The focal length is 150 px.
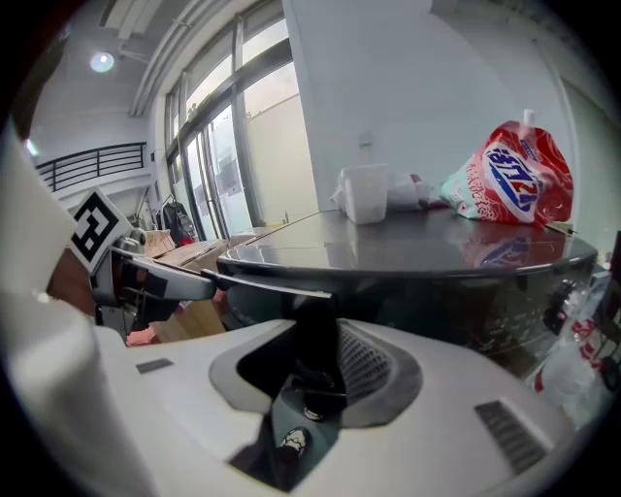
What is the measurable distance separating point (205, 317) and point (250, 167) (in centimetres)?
165.5

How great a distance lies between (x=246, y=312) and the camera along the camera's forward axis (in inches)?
5.13

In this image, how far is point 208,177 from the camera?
1.776m

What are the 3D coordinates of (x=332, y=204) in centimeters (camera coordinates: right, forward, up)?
(10.5, 97.7, 28.3)

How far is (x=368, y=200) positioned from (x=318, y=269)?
0.513 ft

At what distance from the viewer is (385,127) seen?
0.698m

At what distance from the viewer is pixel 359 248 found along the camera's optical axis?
5.70 inches

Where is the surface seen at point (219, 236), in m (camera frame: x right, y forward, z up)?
(-1.567, 2.096, 0.148)

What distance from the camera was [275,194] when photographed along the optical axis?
4.948ft

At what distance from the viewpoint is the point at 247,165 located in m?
1.513

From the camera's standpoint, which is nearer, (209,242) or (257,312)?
(257,312)

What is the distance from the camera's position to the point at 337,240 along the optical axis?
0.173 meters

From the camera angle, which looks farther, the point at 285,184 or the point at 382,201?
the point at 285,184

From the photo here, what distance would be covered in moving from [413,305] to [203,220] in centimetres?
301.8

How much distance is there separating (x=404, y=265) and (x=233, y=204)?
2.180 metres

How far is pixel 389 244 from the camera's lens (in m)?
0.142

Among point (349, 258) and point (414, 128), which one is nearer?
point (349, 258)
